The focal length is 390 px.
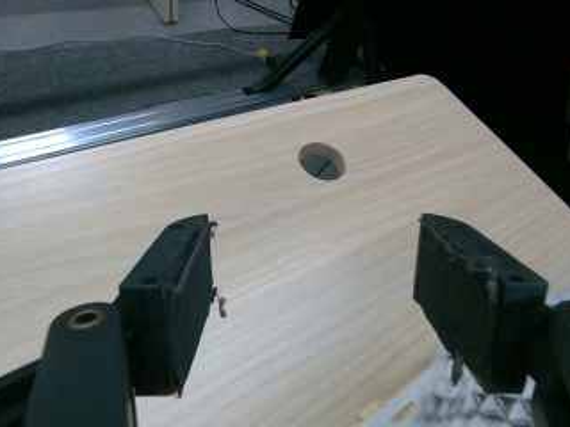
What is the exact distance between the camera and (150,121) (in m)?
1.145

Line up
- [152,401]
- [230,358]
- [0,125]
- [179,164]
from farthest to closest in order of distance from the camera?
[0,125] → [179,164] → [230,358] → [152,401]

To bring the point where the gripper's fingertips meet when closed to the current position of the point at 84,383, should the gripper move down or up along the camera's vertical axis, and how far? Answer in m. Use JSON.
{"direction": "down", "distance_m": 0.017}

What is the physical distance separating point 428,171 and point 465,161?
0.194ft

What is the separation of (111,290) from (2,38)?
136.2cm

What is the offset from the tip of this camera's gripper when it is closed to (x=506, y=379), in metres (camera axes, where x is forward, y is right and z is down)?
(-0.048, 0.027, 0.022)

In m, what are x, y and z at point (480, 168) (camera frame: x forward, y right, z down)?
(0.435, 0.220, -0.051)

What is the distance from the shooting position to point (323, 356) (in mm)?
277

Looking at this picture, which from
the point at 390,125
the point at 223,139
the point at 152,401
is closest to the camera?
the point at 152,401

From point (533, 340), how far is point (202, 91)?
4.435ft

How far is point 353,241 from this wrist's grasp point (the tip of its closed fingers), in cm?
23.4

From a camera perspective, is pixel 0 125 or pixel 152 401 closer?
pixel 152 401

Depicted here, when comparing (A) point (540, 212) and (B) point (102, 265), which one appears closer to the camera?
(B) point (102, 265)

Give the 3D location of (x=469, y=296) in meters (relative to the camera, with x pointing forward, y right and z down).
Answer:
(0.068, 0.032, 0.015)

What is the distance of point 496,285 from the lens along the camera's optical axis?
0.201ft

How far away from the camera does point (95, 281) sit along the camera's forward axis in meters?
0.267

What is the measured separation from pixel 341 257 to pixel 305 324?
6.9 cm

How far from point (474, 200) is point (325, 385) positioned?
25.8 cm

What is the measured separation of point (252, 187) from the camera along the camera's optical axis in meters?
0.346

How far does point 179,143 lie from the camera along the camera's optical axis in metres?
0.355

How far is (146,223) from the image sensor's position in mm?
302

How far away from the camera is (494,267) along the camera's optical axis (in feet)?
0.207

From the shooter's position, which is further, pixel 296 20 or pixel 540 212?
pixel 296 20

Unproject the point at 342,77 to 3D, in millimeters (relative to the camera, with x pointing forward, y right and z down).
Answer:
(1415, 213, -501)

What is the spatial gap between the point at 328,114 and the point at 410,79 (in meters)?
0.154

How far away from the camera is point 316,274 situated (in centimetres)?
31.3

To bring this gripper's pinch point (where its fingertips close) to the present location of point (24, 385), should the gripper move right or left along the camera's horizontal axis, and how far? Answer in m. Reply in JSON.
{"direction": "left", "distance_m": 0.053}
